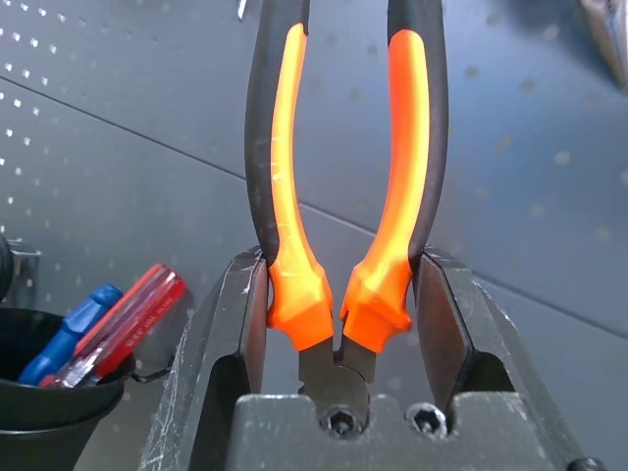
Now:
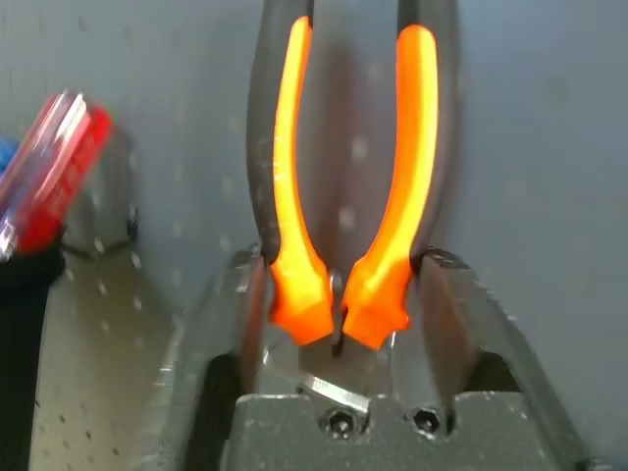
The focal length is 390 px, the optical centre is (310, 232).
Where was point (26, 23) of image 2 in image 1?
[140, 199]
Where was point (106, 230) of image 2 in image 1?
[144, 351]
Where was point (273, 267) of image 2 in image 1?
moved
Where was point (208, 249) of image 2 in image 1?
hidden
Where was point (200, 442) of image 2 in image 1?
on the gripper
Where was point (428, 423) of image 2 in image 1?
on the gripper
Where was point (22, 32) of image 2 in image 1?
[134, 203]
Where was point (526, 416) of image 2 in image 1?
on the gripper
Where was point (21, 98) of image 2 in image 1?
[114, 240]
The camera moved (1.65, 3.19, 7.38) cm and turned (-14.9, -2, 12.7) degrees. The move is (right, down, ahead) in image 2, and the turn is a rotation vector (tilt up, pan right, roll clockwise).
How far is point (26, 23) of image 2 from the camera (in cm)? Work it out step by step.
Same point in image 1: (140, 199)
Lens distortion: small
Without the rotation = (140, 199) rotated by (14.9, 2, -12.7) degrees = (134, 133)
Shift in y = 133 - 23 = 110 px
Pixels from centre = 133 - 232 = -99 px
Depth = (focal length × move down - pixels from centre × move ahead) / shift = (390 × 3.19 - (-99) × 7.38) / 110 = (1244.1 - (-730.62)) / 110 = 1974.72 / 110 = 18.0 cm
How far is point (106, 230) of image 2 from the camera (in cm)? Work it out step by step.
Same point in image 1: (144, 351)
Lens distortion: small
Without the rotation = (144, 351) rotated by (14.9, 2, -12.7) degrees = (185, 276)
Shift in x = 185 - 106 = 79 px
Pixels from centre = 185 - 310 = -125 px
Depth = (focal length × move right - pixels from centre × move ahead) / shift = (390 × 1.65 - (-125) × 7.38) / 79 = (643.5 - (-922.5)) / 79 = 1566 / 79 = 19.8 cm
